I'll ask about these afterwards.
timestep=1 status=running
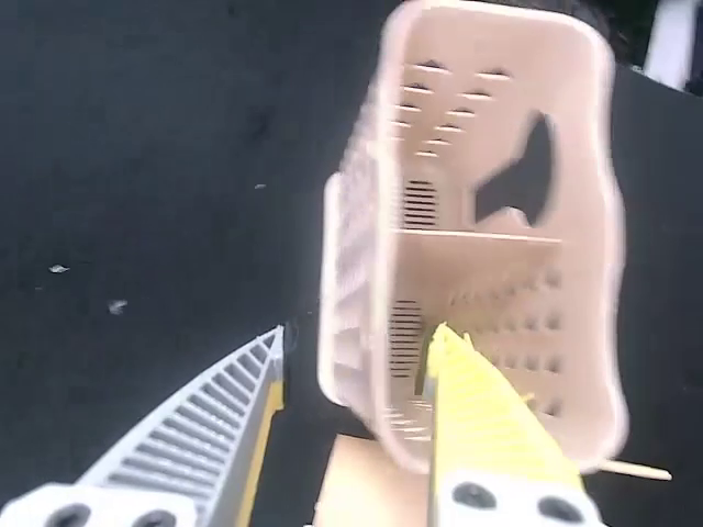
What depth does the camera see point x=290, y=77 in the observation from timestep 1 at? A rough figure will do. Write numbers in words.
Thirty-two centimetres
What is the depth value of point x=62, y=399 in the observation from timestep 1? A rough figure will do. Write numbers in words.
Twenty-seven centimetres
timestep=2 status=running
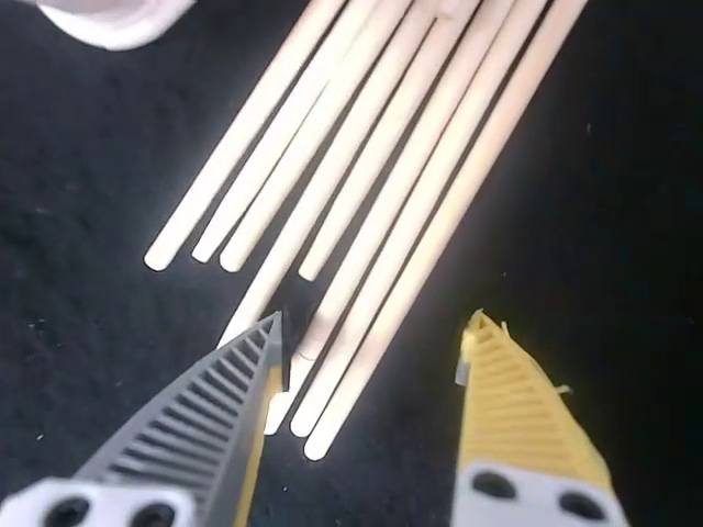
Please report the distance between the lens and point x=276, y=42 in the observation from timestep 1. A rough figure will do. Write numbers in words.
Thirty-two centimetres
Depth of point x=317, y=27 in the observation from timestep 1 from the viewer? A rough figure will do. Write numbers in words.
Thirty-three centimetres
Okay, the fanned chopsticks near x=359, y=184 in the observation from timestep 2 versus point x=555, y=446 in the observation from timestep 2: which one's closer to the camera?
Point x=555, y=446 in the observation from timestep 2
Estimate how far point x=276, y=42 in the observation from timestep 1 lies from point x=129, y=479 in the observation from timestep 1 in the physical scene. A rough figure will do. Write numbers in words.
Twenty-nine centimetres
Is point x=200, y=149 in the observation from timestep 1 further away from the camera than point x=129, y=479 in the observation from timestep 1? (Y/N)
Y
